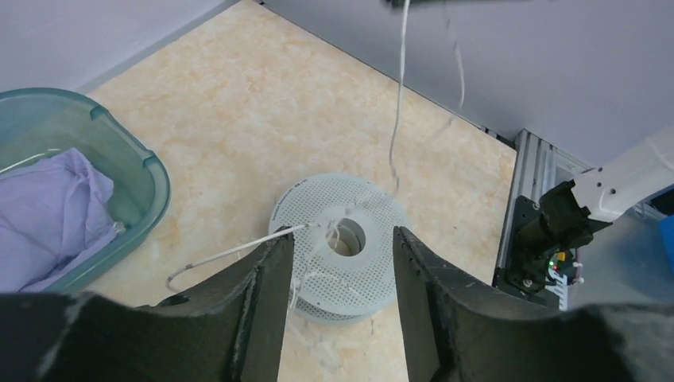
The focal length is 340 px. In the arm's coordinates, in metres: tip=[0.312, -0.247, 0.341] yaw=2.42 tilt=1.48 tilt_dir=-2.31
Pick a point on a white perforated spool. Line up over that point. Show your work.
White perforated spool: pixel (347, 290)
Spot straight below the gripper: (286, 359)
Offset right in the picture ~ 0.061 m
Offset up in the picture ~ 0.068 m
Picture right, in the arm's axes = (cos(yaw), sin(yaw)) = (cos(2.42), sin(2.42)) = (-0.751, 0.661)
Picture up, in the arm's axes = (-sin(yaw), cos(yaw)) = (-0.661, -0.751)
Move = offset right * picture right + offset up * picture up = 0.061 * (-0.751, 0.661) + 0.068 * (-0.661, -0.751) = (-0.091, -0.011) m
Target = tip + move = (0.312, -0.247) + (-0.091, -0.011) = (0.221, -0.258) m
Length of the move = sqrt((-0.091)**2 + (-0.011)**2) = 0.092 m
Lined up before moving (within 0.02 m)? 0.092 >= 0.02, so no
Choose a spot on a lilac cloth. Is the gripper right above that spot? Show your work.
Lilac cloth: pixel (57, 222)
Spot straight below the gripper: (286, 359)
Offset right in the picture ~ -0.263 m
Offset up in the picture ~ 0.110 m
Picture right, in the arm's axes = (cos(yaw), sin(yaw)) = (cos(2.42), sin(2.42)) = (-0.751, 0.661)
Picture up, in the arm's axes = (-sin(yaw), cos(yaw)) = (-0.661, -0.751)
Move = offset right * picture right + offset up * picture up = -0.263 * (-0.751, 0.661) + 0.110 * (-0.661, -0.751) = (0.125, -0.256) m
Target = tip + move = (0.312, -0.247) + (0.125, -0.256) = (0.437, -0.503) m
Length of the move = sqrt(0.125**2 + (-0.256)**2) = 0.285 m
Lined up (within 0.02 m)? 0.285 >= 0.02, so no
